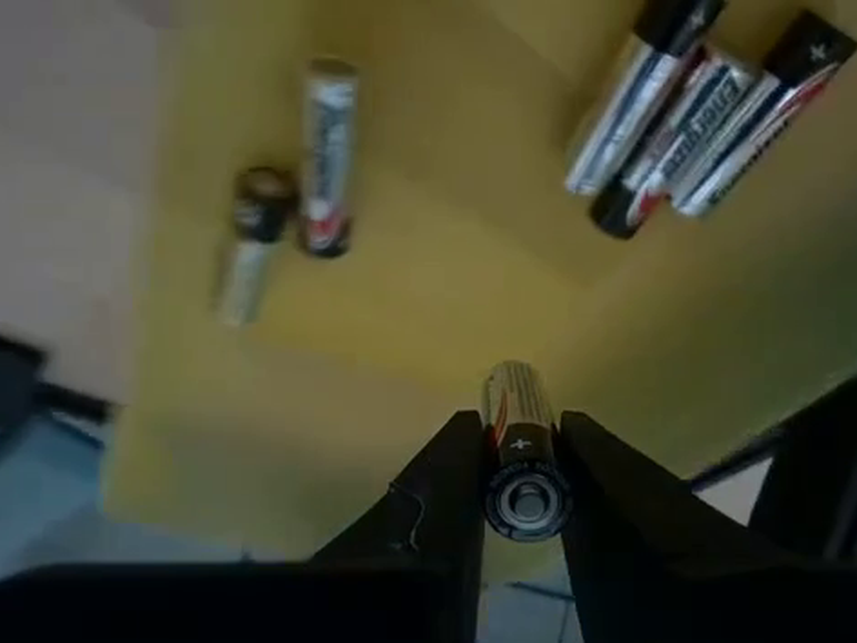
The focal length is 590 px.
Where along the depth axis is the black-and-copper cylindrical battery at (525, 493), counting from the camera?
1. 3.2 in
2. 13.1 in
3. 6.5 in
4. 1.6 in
1
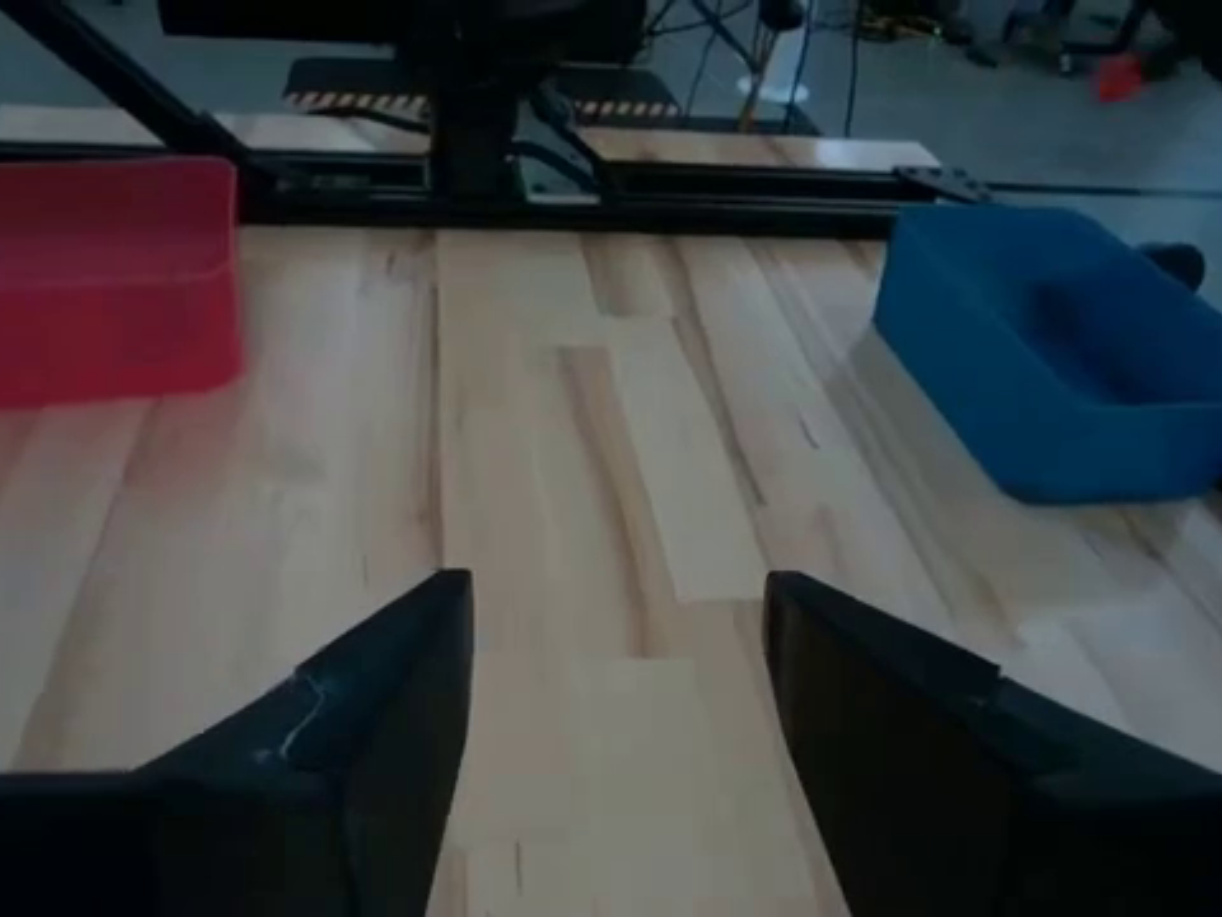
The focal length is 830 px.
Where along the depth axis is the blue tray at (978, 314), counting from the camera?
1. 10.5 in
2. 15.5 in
2
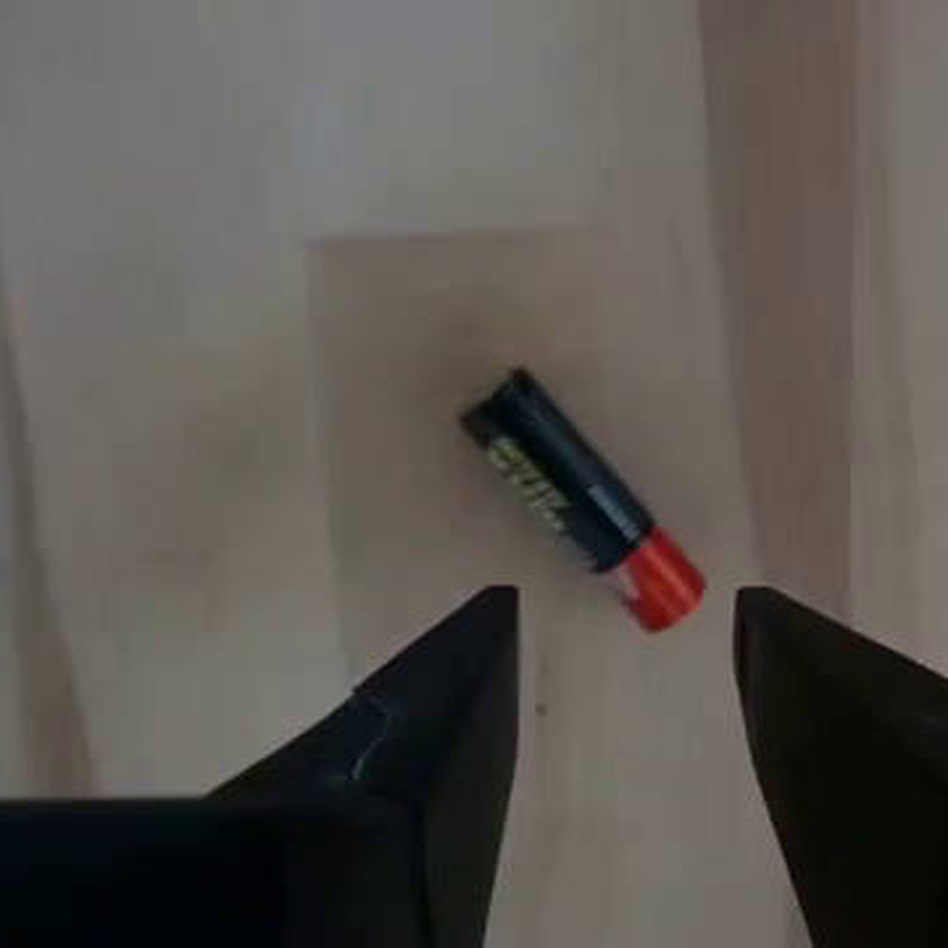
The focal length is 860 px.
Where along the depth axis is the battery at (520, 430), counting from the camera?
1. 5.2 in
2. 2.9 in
1
